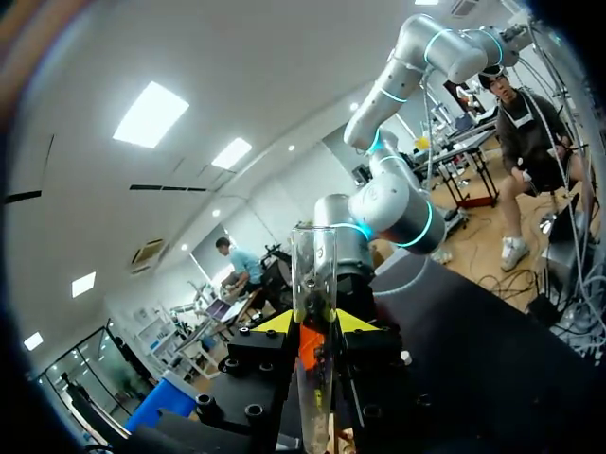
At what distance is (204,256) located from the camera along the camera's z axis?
555.8 cm

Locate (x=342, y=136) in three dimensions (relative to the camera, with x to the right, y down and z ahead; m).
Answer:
(0.790, -2.718, 4.938)

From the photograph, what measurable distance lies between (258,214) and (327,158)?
234.8 centimetres

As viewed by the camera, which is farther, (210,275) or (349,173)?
(210,275)

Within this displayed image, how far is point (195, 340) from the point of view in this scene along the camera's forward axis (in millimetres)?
2277

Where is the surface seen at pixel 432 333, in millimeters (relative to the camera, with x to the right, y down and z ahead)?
(238, 193, 317)

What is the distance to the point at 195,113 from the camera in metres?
1.524

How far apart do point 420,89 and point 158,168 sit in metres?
6.769

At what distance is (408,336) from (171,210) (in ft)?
11.983

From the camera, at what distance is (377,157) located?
494 millimetres

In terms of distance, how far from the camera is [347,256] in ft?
0.963

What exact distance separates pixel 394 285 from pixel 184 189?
318.9 cm

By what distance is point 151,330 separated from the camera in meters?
2.997

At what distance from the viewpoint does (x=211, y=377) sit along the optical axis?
2.365 m

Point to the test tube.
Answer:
(312, 270)

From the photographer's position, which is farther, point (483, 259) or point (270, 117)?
point (270, 117)

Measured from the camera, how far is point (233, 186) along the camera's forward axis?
153.75 inches

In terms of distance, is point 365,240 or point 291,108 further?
point 291,108
